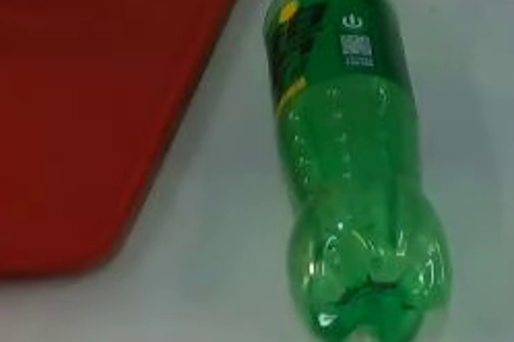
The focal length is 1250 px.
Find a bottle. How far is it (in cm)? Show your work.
Position in the image: (370, 260)
Endpoints: (279, 136), (415, 122)
Span in the image = sqrt((415 - 279)**2 + (136 - 122)**2) = 137 px
Actual span ~ 5.5 cm
Depth = focal length * actual span / span in the image = 1250 * 5.5 / 137 = 50.2 cm
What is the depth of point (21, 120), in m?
0.568
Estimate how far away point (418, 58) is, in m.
0.599
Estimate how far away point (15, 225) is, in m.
0.527
